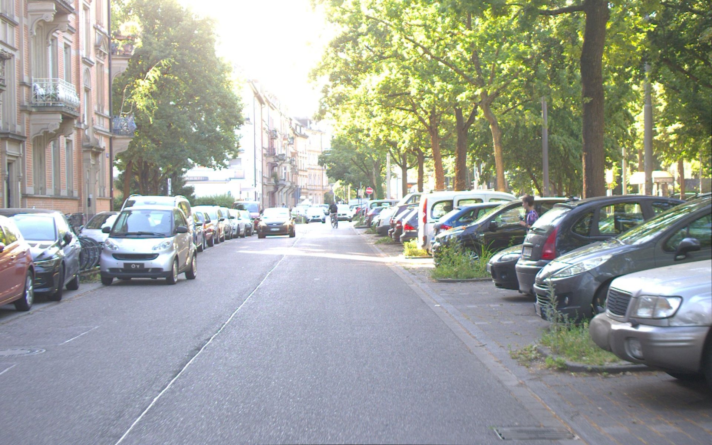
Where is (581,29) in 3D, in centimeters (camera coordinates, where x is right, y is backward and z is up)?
(522, -2915, 429)

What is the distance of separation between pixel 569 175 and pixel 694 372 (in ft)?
179

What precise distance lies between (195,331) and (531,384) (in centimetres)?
576

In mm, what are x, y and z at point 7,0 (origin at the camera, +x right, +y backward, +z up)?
(-10478, -38428, 6522)

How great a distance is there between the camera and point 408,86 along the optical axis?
50808mm

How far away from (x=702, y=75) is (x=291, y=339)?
23.4 metres

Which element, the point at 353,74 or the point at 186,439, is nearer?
the point at 186,439

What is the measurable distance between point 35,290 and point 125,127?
132 feet

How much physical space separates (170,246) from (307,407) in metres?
15.7

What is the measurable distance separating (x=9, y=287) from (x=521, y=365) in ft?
25.9

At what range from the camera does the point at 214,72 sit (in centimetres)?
6980

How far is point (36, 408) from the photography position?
9708mm

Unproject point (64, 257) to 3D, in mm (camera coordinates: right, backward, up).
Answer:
(-4640, -20367, -634)

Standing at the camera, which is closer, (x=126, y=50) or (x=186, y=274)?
(x=186, y=274)

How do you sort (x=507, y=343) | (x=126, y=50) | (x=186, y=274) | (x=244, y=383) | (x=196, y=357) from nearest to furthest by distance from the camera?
(x=244, y=383) < (x=196, y=357) < (x=507, y=343) < (x=186, y=274) < (x=126, y=50)

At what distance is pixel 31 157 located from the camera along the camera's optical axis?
40.7 meters

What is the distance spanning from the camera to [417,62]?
157ft

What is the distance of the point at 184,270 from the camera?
25.0 m

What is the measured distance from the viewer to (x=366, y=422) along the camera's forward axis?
354 inches

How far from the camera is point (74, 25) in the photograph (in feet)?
145

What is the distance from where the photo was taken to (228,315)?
57.9 ft

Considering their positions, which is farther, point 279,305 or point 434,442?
point 279,305

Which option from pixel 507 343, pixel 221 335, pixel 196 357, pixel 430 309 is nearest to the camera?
pixel 196 357
